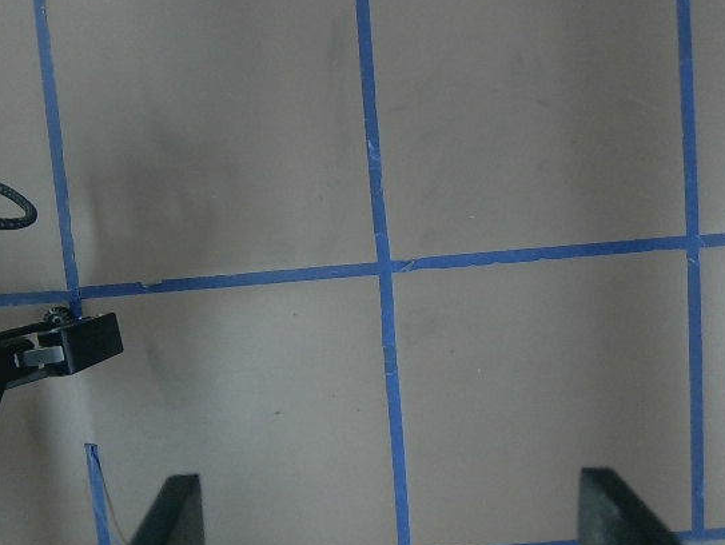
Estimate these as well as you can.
What depth would a depth sensor at the camera report for point (319, 542)?
A) 0.511 m
B) 0.735 m
C) 1.521 m
D) 1.058 m
A)
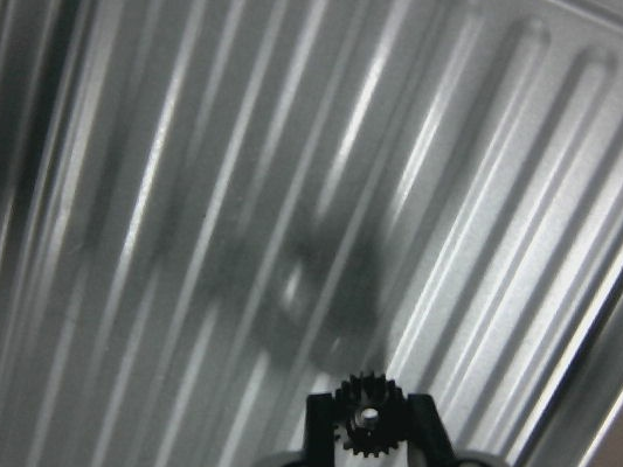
What depth would a depth sensor at the camera report for point (80, 160)?
A) 0.157 m
B) 0.318 m
A)
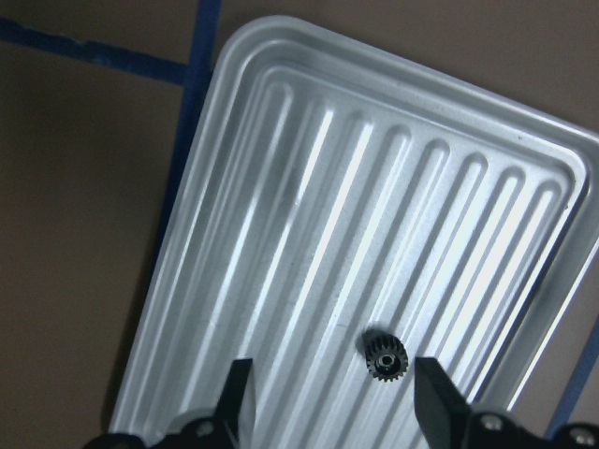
What depth would a depth sensor at the camera report for point (39, 198)?
A) 0.215 m
B) 0.361 m
A)
